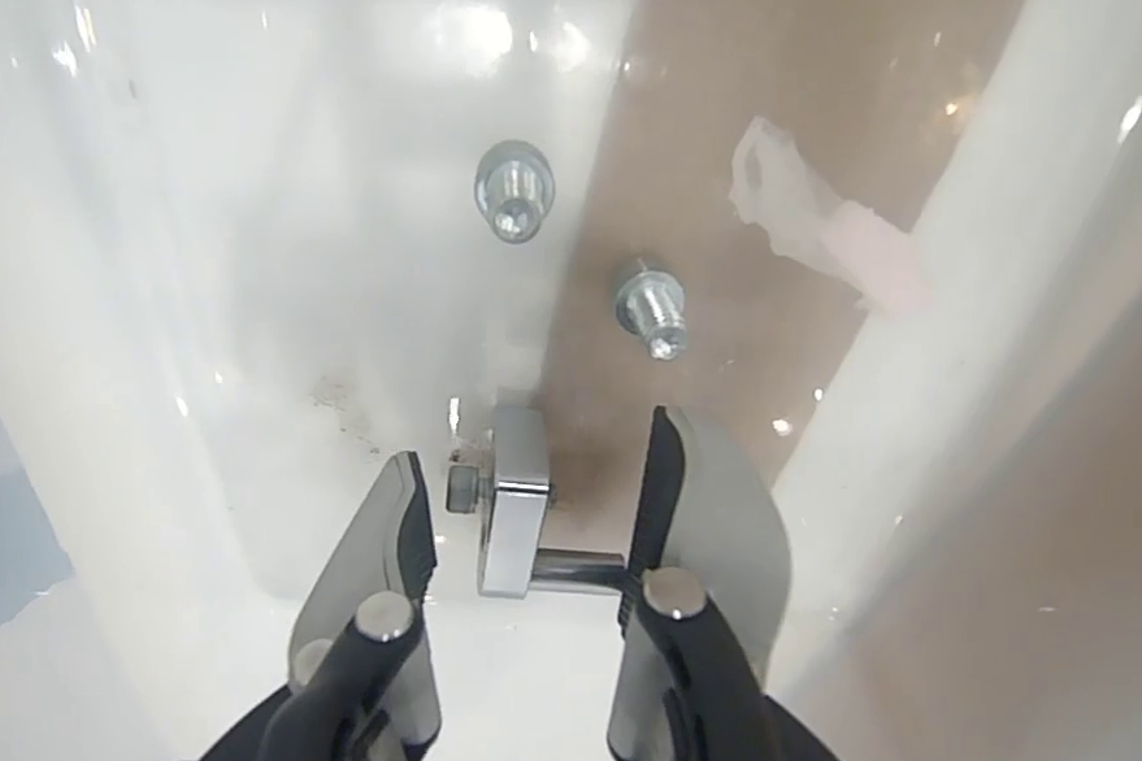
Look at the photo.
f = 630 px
Jaw opening for the bolt at column 646, row 294, in cm? Answer: 1.2 centimeters
What is the true length of the bolt at column 646, row 294, not its size in pixels, in cm? Answer: 1.8 centimeters
